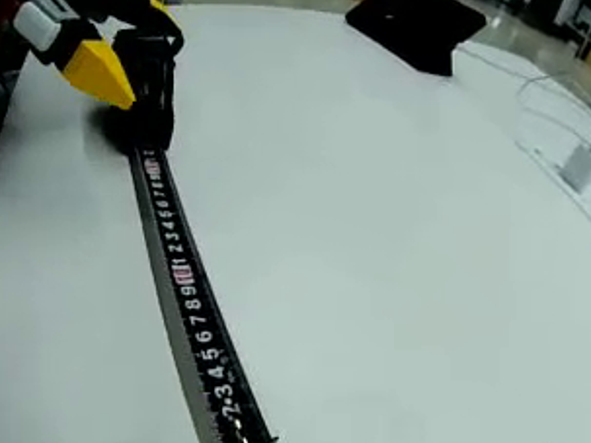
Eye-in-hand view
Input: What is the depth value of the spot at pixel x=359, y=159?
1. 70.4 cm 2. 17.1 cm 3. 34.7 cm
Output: 3. 34.7 cm
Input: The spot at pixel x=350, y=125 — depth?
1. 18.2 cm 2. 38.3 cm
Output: 2. 38.3 cm
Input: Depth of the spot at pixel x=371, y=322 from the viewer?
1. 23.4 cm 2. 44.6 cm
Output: 1. 23.4 cm
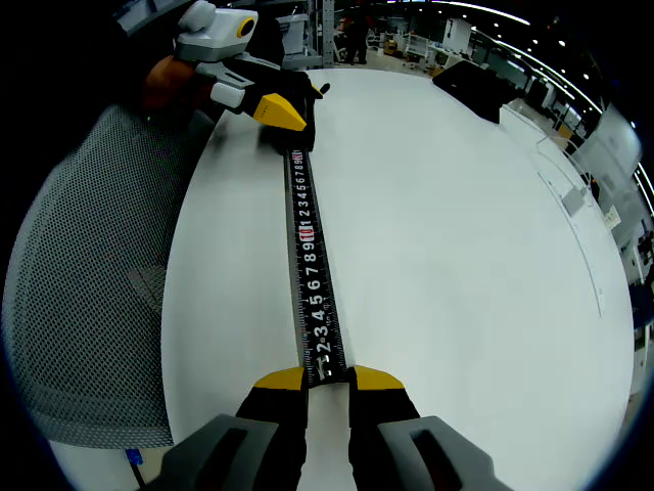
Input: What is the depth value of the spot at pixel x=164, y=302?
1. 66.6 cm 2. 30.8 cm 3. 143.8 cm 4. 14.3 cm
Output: 4. 14.3 cm
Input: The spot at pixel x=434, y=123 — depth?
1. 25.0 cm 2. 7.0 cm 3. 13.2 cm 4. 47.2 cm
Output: 1. 25.0 cm
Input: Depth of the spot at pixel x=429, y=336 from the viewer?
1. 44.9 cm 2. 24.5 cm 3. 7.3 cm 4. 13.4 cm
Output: 4. 13.4 cm
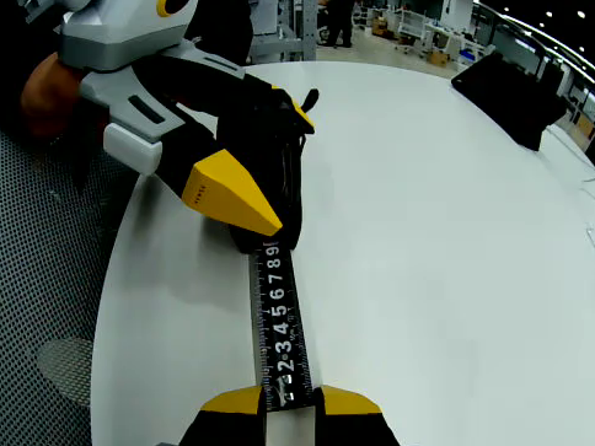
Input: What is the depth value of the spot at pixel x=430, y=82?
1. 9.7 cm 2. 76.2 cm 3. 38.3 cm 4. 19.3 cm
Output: 3. 38.3 cm
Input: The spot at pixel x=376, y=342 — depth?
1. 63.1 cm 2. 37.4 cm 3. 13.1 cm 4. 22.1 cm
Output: 3. 13.1 cm
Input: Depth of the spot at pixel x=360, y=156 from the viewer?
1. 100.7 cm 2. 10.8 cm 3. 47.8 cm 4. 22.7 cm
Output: 4. 22.7 cm
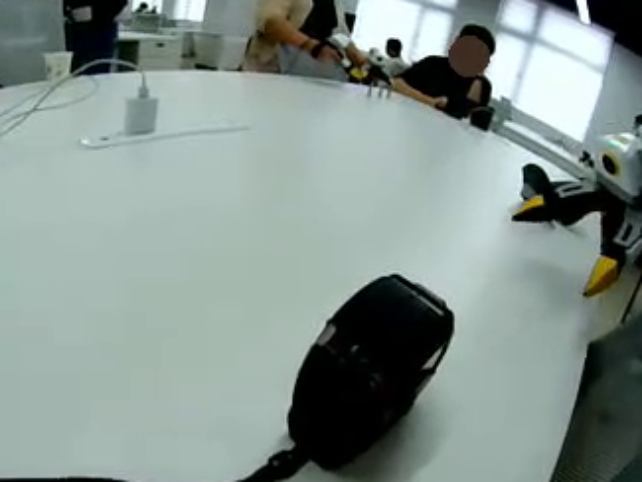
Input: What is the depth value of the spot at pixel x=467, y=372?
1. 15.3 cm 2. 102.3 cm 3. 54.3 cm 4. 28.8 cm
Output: 4. 28.8 cm
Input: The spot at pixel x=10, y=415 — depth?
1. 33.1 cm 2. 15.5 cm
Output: 2. 15.5 cm
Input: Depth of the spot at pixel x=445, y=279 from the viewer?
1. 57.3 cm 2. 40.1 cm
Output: 2. 40.1 cm
